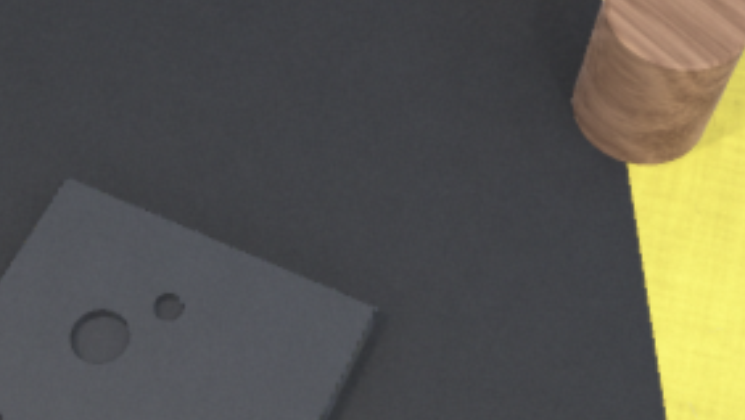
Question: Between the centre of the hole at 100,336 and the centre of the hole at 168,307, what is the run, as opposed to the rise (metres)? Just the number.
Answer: 0.025

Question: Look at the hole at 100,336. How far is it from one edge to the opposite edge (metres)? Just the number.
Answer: 0.020

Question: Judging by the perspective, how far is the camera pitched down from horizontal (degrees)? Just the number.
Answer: 60

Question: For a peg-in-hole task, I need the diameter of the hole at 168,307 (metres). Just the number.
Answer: 0.011

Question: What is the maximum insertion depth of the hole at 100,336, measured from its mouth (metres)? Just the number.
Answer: 0.006

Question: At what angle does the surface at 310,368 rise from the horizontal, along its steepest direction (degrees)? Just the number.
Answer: 0

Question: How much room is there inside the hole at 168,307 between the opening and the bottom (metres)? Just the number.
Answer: 0.005

